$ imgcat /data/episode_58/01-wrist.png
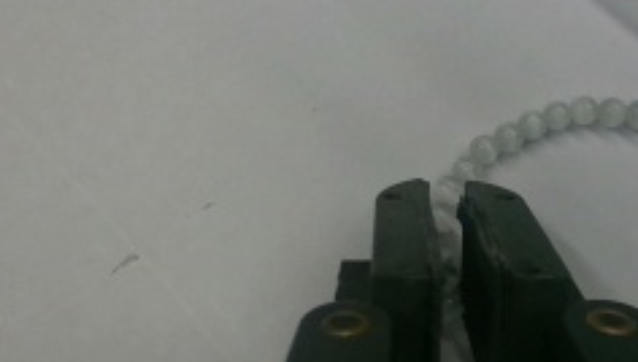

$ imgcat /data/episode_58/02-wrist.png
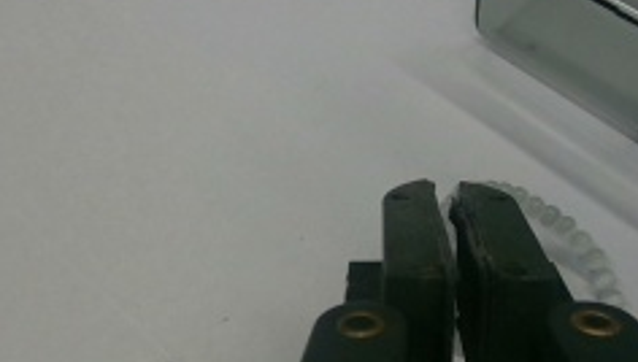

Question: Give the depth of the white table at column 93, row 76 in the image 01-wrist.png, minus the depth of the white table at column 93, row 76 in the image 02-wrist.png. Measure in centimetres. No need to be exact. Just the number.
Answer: -7

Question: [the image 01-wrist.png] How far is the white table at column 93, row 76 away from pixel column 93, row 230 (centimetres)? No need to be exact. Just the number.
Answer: 4

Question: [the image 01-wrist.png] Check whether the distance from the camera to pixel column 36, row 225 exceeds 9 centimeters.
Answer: yes

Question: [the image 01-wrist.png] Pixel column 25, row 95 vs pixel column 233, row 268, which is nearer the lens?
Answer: pixel column 233, row 268

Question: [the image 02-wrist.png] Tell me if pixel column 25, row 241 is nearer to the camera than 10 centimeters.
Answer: no

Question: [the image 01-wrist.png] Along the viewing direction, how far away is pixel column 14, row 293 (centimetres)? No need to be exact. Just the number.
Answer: 12

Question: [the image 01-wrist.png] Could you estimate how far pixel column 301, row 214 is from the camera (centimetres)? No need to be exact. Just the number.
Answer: 12

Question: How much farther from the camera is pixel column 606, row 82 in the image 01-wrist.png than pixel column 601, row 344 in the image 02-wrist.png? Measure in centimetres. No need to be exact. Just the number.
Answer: 6

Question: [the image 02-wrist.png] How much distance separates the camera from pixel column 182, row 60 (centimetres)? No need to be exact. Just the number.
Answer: 21

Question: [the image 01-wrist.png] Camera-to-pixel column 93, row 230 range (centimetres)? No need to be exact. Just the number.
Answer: 12

